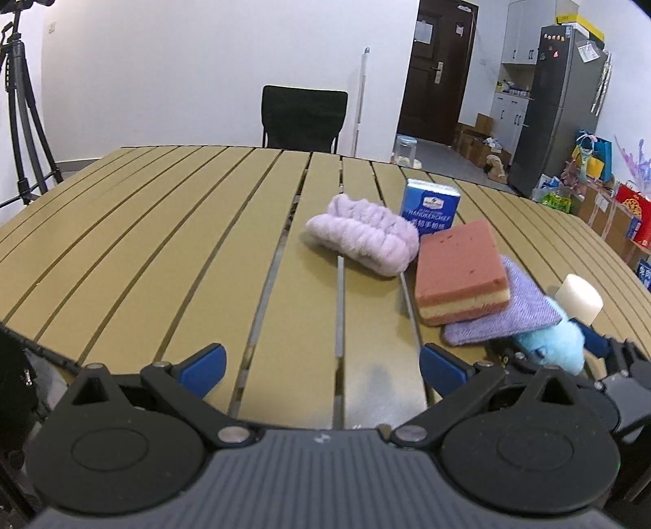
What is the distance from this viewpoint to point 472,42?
9.154ft

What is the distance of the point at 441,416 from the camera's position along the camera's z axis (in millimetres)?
66

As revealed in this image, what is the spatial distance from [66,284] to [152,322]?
0.118m

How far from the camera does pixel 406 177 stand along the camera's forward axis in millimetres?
533

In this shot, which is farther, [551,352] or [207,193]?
[207,193]

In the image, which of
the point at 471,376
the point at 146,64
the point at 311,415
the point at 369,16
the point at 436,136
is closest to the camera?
the point at 471,376

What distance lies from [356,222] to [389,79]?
1.588 m

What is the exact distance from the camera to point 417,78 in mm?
3223

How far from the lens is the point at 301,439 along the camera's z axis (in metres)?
0.058

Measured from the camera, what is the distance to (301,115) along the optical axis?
1161 mm

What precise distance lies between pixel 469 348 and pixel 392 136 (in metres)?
1.678

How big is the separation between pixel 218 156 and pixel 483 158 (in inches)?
130.36

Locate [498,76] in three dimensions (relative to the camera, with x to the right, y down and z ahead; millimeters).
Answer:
(2377, -2661, 2996)

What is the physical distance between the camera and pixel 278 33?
1.282 meters

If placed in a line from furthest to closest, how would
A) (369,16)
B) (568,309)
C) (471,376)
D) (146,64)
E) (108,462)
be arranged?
1. (146,64)
2. (369,16)
3. (568,309)
4. (471,376)
5. (108,462)

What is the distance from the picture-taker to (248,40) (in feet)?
4.266

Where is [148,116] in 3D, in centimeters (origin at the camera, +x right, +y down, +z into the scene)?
(-114.2, -100.8, 154.8)

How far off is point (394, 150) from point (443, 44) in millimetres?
2719

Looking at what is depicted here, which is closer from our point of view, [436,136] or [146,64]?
[146,64]

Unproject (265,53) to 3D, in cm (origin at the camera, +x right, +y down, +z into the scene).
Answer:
(-32.5, -121.7, 135.3)

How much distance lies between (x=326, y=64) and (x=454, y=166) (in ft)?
6.480

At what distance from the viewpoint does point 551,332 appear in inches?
7.06

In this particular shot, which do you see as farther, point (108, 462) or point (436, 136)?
point (436, 136)
